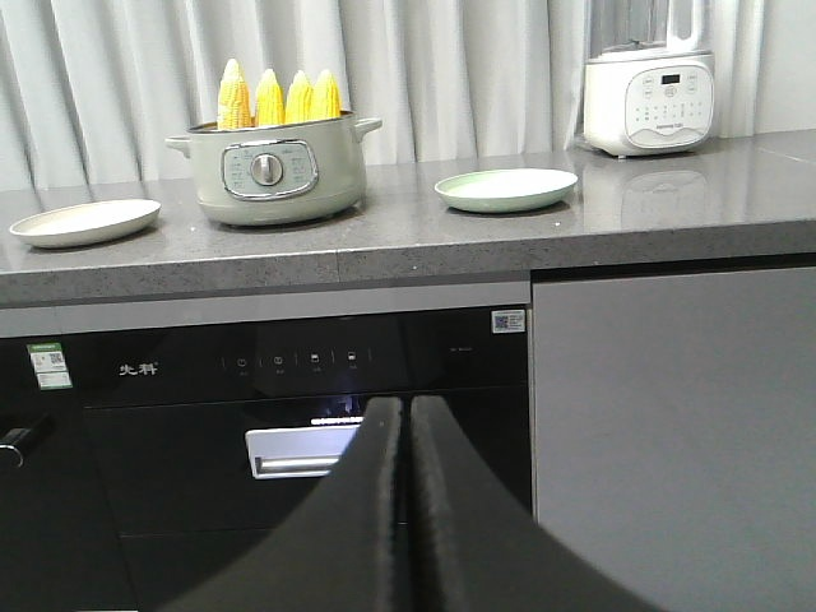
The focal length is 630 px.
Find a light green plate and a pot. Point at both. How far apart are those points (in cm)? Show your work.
Light green plate: pixel (531, 191), depth ≈ 83.2 cm
Pot: pixel (287, 172), depth ≈ 81.5 cm
Offset in the image plane ≈ 31.7 cm
Depth offset = 83.2 - 81.5 = 1.7 cm
Total distance = sqrt(offset in the image plane^2 + depth offset^2) = sqrt(31.7^2 + 1.7^2) = 31.7 cm
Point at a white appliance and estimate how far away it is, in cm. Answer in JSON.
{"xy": [650, 64], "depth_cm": 106.8}
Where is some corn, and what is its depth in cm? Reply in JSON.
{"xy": [233, 94], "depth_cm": 93.2}
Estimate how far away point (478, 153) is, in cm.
134.0
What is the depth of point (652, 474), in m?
0.843
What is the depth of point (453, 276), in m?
0.790
